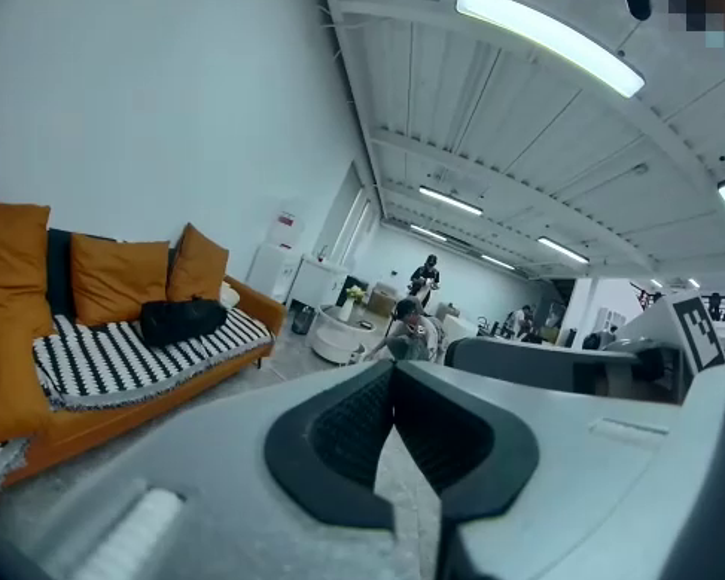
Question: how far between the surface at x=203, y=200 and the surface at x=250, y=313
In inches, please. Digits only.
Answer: 32.5

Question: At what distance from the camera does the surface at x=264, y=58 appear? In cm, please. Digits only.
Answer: 96.5

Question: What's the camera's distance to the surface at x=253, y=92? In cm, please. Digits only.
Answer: 109.8

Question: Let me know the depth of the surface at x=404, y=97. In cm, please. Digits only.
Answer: 188.3

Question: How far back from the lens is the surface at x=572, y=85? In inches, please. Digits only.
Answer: 30.3

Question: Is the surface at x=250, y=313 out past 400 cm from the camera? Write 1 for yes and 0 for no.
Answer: 0

